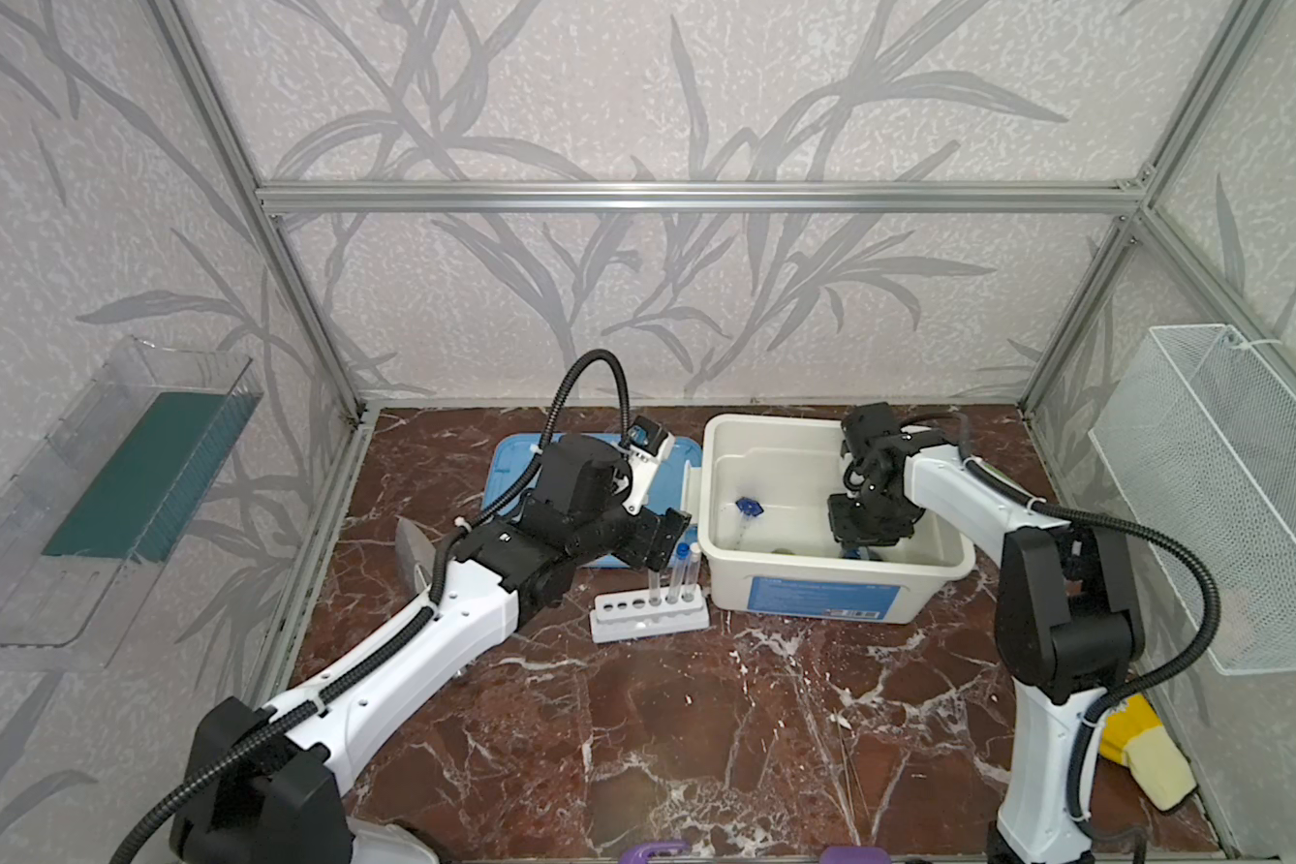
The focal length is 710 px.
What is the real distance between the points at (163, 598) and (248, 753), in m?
0.539
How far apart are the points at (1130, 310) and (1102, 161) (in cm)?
22.1
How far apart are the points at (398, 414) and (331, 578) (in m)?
0.334
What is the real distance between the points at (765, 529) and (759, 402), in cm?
29.0
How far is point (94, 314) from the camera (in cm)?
72.4
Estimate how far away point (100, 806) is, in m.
0.738
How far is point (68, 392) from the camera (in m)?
0.692
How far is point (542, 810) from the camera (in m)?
0.828
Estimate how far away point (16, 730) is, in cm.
63.9
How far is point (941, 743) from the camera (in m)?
0.877
